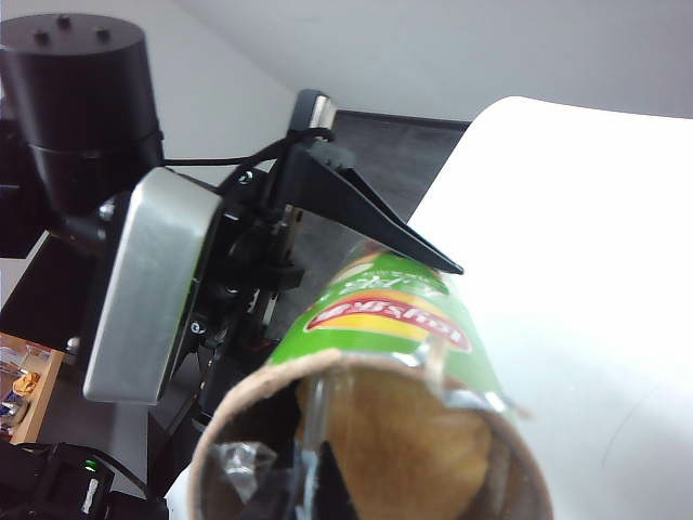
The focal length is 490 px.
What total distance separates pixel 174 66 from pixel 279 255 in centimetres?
261.3

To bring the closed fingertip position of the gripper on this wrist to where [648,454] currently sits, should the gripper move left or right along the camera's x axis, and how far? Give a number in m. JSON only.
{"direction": "right", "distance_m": 0.179}

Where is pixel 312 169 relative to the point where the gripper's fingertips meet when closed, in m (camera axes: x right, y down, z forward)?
(-0.008, -0.074, 0.107)

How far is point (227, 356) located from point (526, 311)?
25.8 centimetres

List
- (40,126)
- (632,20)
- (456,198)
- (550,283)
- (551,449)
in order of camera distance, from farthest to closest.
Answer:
(632,20)
(456,198)
(550,283)
(551,449)
(40,126)

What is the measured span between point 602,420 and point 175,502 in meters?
0.484

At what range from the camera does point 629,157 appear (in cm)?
40.0

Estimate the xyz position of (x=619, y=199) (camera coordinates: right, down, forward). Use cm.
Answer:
(20.9, -4.6, 38.8)

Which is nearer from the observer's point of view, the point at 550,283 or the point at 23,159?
the point at 23,159

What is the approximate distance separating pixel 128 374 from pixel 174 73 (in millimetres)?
2688

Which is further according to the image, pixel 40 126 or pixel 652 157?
pixel 652 157

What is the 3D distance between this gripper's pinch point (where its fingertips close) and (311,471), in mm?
11

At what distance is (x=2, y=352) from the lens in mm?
1900

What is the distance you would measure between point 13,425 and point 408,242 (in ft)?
6.515

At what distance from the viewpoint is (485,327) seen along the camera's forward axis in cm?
42.7

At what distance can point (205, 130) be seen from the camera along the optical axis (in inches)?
105.67

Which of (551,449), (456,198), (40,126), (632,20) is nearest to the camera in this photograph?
(40,126)

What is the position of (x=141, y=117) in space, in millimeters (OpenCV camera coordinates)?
(-92, -61, 216)

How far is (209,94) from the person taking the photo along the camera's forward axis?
2.640 meters

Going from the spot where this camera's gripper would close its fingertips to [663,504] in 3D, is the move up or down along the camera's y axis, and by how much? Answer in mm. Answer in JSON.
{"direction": "down", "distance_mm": 96}

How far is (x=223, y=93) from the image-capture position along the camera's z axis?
2.675 m

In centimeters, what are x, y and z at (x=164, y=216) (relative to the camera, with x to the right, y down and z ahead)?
(-5.5, -1.2, 14.3)

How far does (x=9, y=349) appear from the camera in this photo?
1920mm

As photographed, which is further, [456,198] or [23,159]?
[456,198]

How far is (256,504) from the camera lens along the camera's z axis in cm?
7.9

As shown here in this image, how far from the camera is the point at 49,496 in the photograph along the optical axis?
1.407 feet

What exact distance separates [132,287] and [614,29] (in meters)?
1.102
